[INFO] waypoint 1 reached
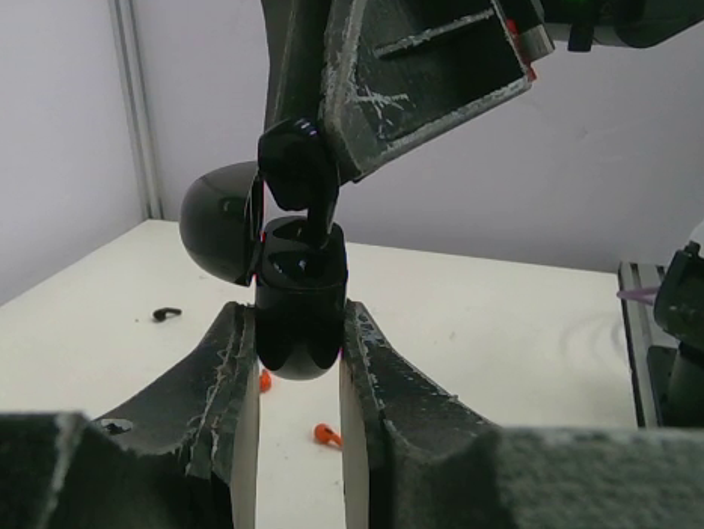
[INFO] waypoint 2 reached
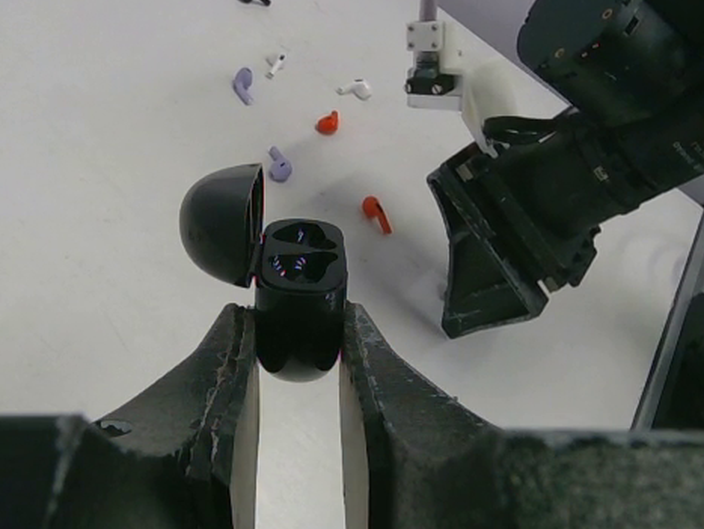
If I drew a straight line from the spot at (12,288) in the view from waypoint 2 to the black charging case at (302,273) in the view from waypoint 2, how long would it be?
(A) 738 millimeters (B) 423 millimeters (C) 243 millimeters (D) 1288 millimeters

C

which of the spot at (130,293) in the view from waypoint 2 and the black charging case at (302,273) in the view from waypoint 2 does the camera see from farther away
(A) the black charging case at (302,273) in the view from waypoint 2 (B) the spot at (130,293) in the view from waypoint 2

B

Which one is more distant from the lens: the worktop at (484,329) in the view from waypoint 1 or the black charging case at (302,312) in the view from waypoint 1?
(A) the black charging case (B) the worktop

B

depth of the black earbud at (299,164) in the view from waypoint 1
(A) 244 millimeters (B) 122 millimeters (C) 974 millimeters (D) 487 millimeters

B

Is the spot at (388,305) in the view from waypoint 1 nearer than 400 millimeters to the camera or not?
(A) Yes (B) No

B

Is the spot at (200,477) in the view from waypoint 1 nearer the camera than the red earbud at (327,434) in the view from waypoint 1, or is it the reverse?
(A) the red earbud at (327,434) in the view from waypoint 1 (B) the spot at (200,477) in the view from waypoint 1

B

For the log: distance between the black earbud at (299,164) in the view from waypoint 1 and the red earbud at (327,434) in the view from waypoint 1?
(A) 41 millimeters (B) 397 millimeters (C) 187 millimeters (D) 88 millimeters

B

